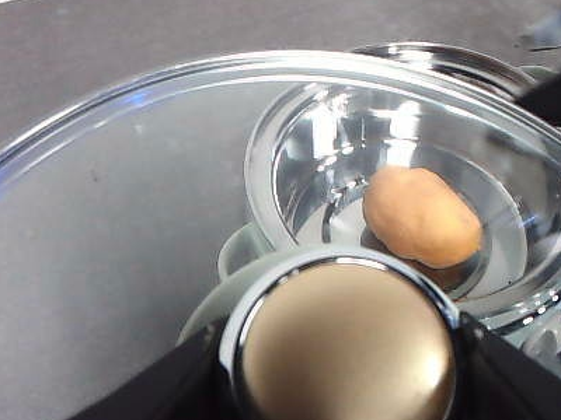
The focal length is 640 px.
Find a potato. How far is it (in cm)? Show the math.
Location: (414, 213)
Opposite edges: (375, 174), (462, 261)
Span in pixels = √((462 - 375)² + (261 - 174)²) = 123 px
Physical span ≈ 9.0 cm
Distance = focal length · physical span / span in pixels = 640 · 9.0 / 123 = 46.8 cm
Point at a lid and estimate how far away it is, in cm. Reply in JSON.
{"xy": [59, 272], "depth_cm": 53.2}
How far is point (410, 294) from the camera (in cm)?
11.3
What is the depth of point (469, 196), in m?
0.47
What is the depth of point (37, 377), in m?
0.48
